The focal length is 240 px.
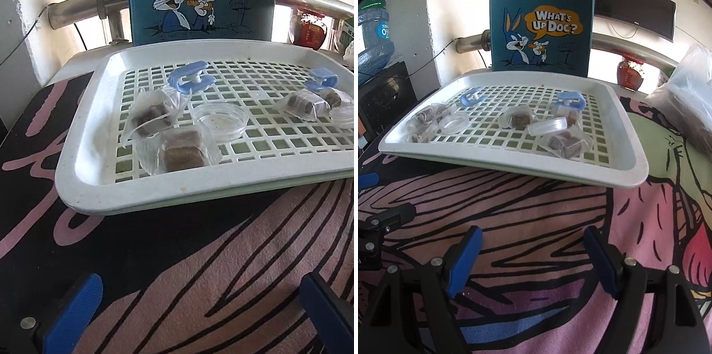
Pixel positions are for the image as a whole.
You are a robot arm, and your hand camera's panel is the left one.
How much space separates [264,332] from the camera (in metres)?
0.087

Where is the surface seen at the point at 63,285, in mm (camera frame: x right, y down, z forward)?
(-65, 58, 110)

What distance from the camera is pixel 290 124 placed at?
177 millimetres

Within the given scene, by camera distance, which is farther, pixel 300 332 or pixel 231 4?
pixel 231 4

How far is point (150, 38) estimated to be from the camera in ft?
1.199

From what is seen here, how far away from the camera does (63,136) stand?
0.206 meters

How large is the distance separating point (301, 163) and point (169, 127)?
0.264 feet

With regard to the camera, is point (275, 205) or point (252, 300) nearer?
point (252, 300)

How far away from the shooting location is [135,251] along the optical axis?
0.405 ft

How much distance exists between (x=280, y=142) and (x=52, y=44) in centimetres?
48.2

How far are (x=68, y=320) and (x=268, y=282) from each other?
9.6 centimetres

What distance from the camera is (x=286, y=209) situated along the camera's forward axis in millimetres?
134

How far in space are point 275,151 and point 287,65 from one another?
0.693 feet

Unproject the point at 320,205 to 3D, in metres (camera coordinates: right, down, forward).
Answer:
(0.094, 0.017, 0.134)

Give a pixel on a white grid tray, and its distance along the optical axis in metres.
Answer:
[183, 189], 0.103 metres

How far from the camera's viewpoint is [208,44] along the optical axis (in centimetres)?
27.6

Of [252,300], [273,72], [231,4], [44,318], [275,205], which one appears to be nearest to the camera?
[44,318]

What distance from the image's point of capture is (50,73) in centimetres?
39.2
